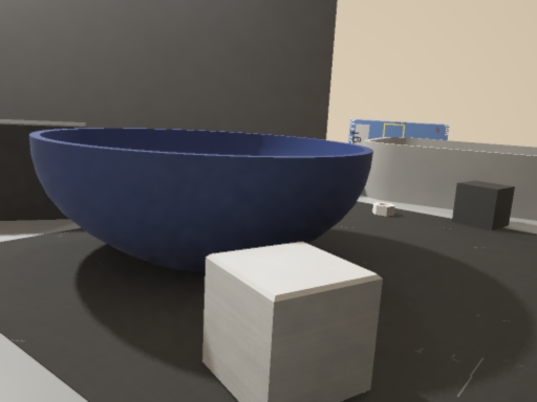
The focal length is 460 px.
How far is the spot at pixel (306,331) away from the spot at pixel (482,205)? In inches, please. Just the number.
11.5

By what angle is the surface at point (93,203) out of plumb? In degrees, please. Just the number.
23

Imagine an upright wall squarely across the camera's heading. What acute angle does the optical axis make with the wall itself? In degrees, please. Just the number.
79

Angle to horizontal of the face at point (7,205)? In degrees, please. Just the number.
90

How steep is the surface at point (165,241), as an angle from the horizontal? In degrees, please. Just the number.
46

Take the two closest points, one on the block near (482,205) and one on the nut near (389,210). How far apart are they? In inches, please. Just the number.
1.8

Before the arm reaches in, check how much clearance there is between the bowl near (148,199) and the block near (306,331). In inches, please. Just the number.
1.1

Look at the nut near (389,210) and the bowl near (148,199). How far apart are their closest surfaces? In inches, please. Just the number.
3.9

